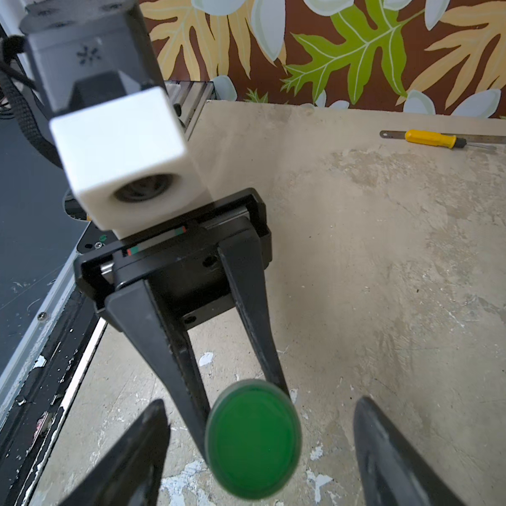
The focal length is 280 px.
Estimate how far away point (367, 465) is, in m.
0.083
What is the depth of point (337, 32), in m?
0.481
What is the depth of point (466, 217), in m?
0.393
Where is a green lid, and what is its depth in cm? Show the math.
Position in the image: (253, 436)
Edges: (205, 439), (300, 439)
Apparent size = 300 - 205 = 95 px
Real size ≈ 3.2 cm
Distance from the camera = focal length × real size / apparent size = 280 × 3.2 / 95 = 9.4 cm
